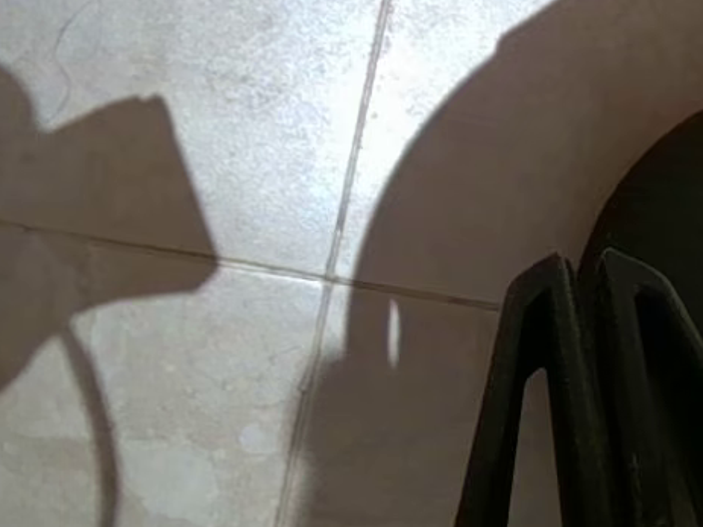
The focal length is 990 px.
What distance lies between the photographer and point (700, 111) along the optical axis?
399 millimetres

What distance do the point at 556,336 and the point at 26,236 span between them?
302 mm

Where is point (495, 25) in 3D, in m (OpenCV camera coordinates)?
(0.056, -0.092, 0.385)

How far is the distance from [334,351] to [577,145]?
5.06 inches

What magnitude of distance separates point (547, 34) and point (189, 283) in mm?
168

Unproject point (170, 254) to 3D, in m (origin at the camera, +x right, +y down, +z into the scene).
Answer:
(-0.065, -0.003, 0.382)

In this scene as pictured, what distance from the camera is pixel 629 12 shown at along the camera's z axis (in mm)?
391

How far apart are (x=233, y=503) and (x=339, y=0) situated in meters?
0.199

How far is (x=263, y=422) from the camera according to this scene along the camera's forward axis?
15.67 inches

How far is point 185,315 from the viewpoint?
1.268 ft

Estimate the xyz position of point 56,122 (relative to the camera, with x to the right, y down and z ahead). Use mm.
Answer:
(-101, -49, 370)

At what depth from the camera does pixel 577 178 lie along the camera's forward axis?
401 mm

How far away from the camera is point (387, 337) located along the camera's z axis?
1.314 ft

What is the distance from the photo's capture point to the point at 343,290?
15.52 inches

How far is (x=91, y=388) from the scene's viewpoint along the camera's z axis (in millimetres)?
386

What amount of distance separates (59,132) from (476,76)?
15.3 cm

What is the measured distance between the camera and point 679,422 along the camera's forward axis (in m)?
0.098

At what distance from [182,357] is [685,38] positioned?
23.7 cm
